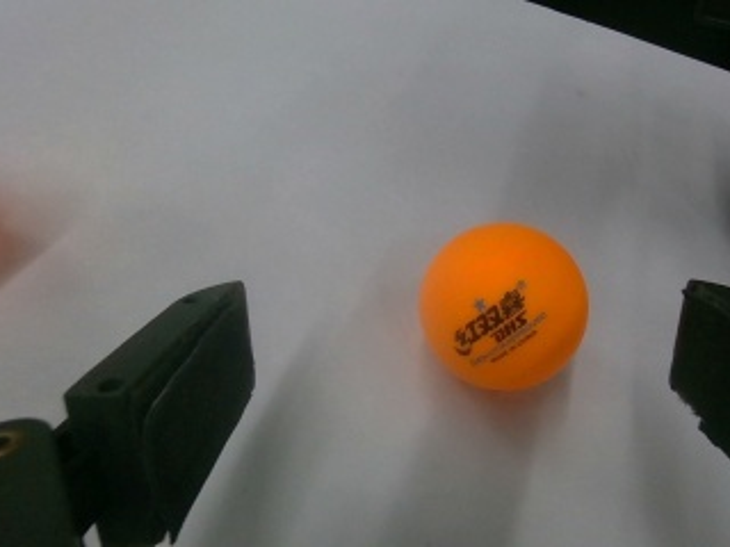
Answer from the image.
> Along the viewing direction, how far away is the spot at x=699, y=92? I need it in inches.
about 9.8 in
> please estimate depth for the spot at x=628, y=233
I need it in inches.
about 6.8 in
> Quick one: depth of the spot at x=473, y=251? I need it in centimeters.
about 10.8 cm
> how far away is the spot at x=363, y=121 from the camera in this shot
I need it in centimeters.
about 19.6 cm
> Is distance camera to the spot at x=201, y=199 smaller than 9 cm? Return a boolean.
false
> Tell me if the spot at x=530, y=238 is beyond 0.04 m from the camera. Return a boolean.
true
